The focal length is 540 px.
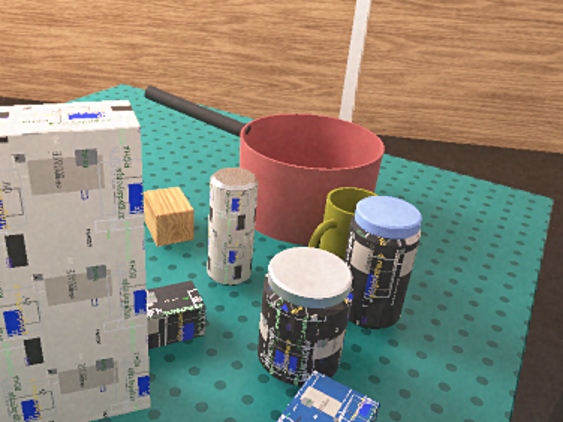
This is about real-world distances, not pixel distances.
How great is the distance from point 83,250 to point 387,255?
298 millimetres

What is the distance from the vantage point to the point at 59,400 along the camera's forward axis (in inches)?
17.01

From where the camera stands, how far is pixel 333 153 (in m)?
0.857

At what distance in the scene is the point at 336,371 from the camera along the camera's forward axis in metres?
0.530

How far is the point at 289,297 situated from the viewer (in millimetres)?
468

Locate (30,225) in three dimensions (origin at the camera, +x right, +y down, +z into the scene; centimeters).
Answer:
(-16.8, 1.0, 34.7)

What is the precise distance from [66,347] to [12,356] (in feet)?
0.127

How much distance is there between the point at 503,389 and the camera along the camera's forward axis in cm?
54.3

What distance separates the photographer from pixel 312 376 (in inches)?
19.25

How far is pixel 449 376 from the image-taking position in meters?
0.551

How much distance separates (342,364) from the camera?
0.548 metres

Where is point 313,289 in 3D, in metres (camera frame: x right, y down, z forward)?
(0.027, 0.068, 0.469)

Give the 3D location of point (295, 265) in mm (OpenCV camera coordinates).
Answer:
(12, 50, 497)

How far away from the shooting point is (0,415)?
417mm
